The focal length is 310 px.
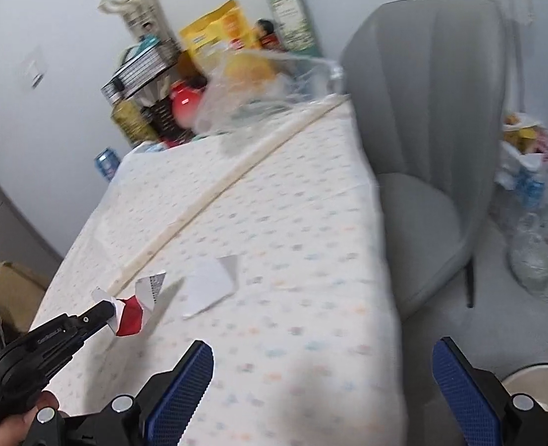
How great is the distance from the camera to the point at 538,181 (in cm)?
65.4

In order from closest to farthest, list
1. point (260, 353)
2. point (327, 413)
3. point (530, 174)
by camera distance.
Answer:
point (327, 413) < point (260, 353) < point (530, 174)

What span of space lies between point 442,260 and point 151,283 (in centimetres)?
50.9

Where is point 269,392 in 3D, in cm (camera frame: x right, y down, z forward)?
(-0.6, 11.9, 19.3)

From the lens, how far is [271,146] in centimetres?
46.7

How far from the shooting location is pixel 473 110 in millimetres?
427

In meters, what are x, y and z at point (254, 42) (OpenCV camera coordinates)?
(-0.067, -0.475, 0.702)

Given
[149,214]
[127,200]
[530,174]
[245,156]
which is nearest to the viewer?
[245,156]

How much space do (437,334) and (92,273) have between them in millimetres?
945

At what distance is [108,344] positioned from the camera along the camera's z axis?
31.7 centimetres

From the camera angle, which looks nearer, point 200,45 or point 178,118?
point 200,45

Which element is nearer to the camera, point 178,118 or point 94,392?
point 94,392

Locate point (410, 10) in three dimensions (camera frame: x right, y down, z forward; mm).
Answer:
(288, -513, 533)

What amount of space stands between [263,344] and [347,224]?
0.441 feet

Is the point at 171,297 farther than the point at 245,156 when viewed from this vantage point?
No

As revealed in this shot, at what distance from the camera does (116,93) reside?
80.4 centimetres

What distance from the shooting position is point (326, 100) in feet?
1.626

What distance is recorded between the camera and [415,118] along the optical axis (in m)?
0.643

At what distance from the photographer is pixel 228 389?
20.9 centimetres

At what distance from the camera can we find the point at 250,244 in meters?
0.323

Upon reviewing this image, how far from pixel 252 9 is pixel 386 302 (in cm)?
96.7

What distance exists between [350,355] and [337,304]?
0.144 ft

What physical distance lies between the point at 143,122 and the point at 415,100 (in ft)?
2.540
